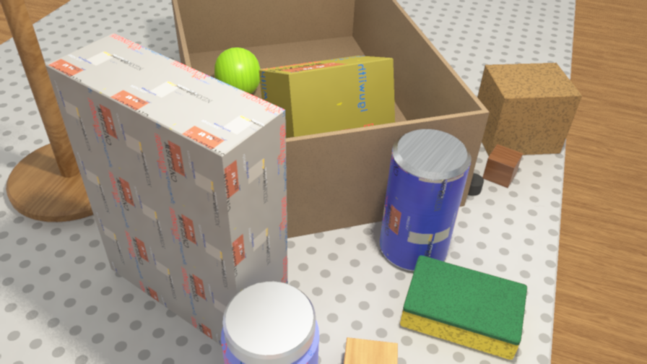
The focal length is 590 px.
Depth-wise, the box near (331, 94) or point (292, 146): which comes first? point (292, 146)
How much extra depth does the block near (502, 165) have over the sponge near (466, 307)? 14.1 cm
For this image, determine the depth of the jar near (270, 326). 38.6 cm
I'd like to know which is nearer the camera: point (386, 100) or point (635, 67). point (386, 100)
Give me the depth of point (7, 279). 53.2 cm
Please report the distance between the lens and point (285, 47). 85.4 cm
